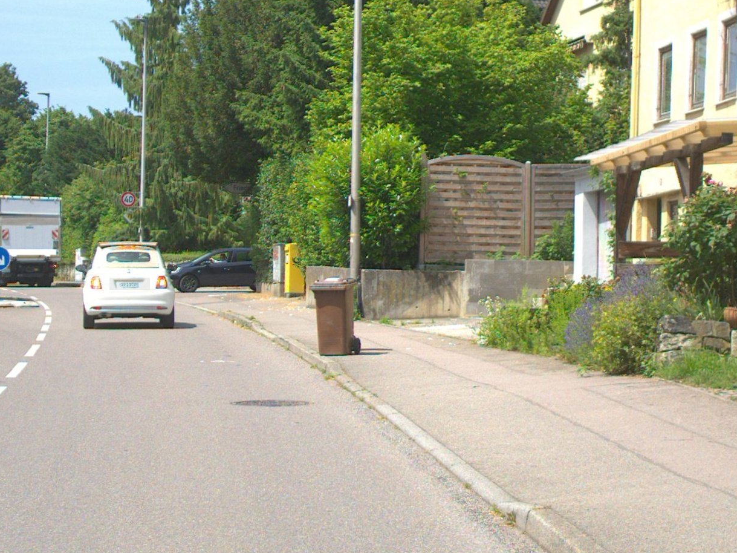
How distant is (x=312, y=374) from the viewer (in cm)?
2350

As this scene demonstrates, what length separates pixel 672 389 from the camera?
1760 centimetres

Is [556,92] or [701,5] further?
[556,92]

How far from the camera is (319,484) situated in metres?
12.9

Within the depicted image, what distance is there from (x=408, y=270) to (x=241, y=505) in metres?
24.5

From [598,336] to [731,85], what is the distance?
8999mm

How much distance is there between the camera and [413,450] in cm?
1518

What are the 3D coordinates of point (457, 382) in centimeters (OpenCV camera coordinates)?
(88, 104, 2051)

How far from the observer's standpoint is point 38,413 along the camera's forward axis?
721 inches

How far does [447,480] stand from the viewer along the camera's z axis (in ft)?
43.7

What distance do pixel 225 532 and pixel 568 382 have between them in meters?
8.93

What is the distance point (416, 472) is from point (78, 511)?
9.43 feet

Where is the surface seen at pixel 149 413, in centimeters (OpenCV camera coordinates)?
(-193, 120, 1826)

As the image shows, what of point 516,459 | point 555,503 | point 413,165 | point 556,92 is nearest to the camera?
point 555,503

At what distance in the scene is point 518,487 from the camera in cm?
1241

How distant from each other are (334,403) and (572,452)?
5.73m

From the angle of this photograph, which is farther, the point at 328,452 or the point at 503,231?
the point at 503,231

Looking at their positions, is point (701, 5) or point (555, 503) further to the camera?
point (701, 5)

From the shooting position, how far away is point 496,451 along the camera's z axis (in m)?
14.4

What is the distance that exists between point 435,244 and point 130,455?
22.8m

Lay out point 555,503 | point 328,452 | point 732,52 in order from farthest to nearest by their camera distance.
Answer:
point 732,52 → point 328,452 → point 555,503

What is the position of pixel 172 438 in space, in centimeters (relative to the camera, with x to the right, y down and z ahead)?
(-152, 125, 1596)

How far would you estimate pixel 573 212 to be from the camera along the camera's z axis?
122ft
